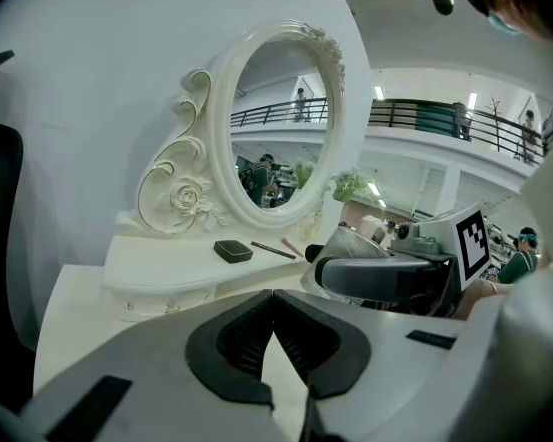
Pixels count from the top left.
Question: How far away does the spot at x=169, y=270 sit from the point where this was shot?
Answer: 18.7 cm

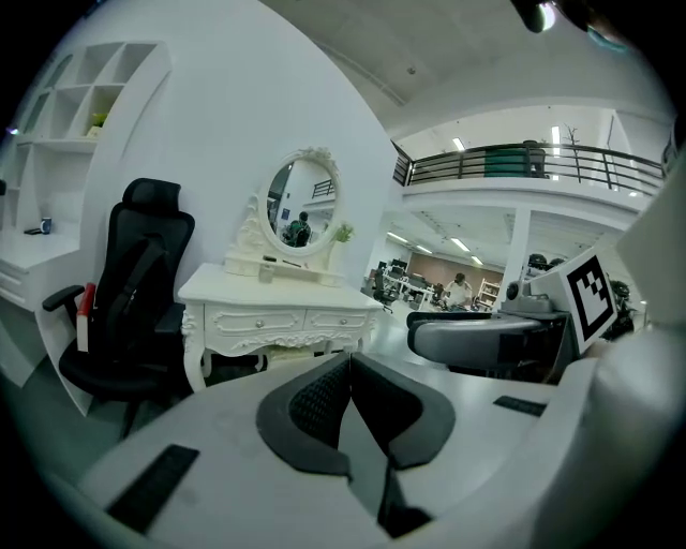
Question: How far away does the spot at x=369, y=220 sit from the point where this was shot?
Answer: 126.7 cm

